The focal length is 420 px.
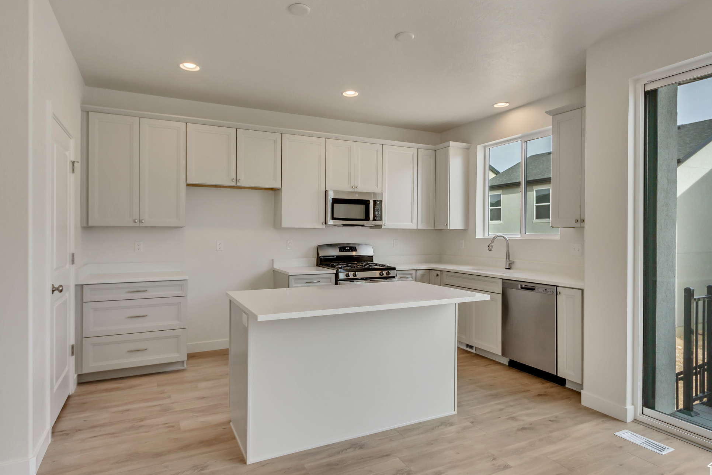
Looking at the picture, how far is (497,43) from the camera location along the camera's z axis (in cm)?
289

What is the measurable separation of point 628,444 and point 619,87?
2259mm

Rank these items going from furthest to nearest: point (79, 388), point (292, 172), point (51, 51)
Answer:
point (292, 172) → point (79, 388) → point (51, 51)

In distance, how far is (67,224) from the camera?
9.80 feet

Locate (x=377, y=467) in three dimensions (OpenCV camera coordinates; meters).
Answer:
(0.12, 1.22, 2.23)

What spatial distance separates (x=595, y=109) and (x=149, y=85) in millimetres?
3689

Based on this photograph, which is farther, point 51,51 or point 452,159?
point 452,159

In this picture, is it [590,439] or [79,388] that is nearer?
[590,439]

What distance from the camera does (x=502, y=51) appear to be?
300 cm

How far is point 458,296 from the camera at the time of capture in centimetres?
263

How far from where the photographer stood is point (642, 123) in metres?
2.72

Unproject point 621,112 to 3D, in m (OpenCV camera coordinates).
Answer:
(1.77, -0.83, 2.76)

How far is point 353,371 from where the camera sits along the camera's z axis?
2522 mm

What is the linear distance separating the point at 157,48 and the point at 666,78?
11.2 feet

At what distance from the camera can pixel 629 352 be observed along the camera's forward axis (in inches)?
109

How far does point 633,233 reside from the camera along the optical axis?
2.75 metres

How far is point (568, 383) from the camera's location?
337cm

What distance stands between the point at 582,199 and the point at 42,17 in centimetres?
379

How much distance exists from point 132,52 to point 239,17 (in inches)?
41.8

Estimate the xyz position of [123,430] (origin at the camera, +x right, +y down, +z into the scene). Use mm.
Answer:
(-1459, 1208, 2628)

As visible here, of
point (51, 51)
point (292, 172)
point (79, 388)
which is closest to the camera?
point (51, 51)

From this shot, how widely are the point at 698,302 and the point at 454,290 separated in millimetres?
1420

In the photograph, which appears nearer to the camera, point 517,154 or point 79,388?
point 79,388
